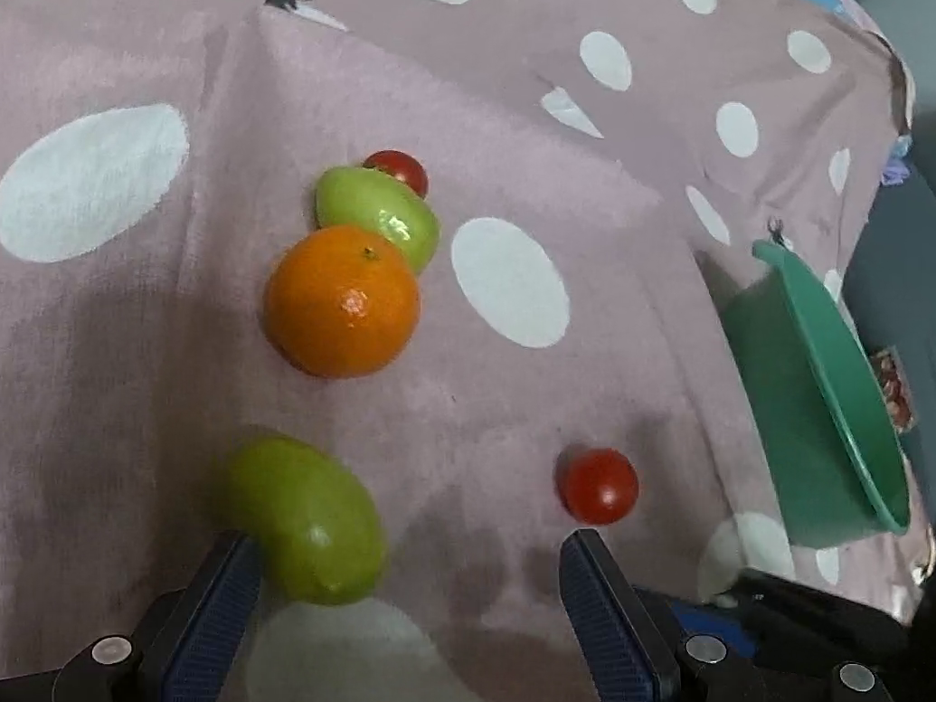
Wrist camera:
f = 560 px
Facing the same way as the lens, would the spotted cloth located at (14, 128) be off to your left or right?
left
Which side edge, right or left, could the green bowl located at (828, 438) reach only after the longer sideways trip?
left
